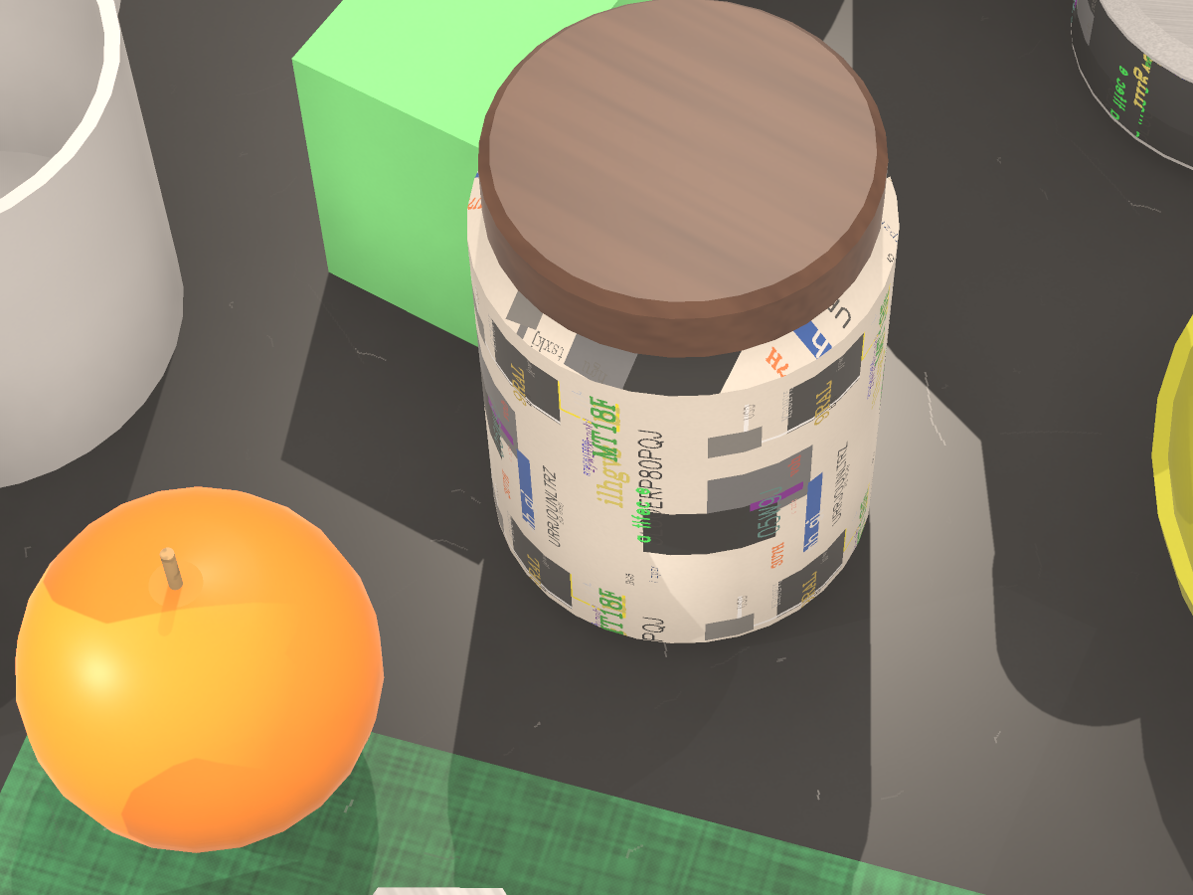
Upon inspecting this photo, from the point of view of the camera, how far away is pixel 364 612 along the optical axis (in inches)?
20.20

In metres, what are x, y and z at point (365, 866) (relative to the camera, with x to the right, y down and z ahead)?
(-0.043, 0.078, 0.532)

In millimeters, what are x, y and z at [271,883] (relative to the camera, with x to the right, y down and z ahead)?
(-60, 81, 530)

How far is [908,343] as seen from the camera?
594mm

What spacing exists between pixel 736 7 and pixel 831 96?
0.03 m

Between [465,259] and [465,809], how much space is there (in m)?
0.11

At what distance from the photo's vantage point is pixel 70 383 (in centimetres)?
56.4

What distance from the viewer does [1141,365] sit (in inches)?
23.20

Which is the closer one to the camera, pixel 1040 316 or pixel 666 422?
pixel 666 422

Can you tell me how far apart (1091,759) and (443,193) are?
0.17 metres

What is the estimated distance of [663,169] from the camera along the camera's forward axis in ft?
1.57

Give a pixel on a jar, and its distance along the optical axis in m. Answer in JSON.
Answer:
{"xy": [682, 314], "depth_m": 0.465}

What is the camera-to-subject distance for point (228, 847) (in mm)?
513

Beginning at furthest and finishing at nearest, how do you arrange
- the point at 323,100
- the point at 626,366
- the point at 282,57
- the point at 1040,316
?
the point at 282,57 → the point at 1040,316 → the point at 323,100 → the point at 626,366

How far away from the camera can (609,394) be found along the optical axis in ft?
1.58

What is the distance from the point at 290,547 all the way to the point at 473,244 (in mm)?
63

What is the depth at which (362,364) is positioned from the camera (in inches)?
23.40

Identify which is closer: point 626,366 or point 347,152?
point 626,366
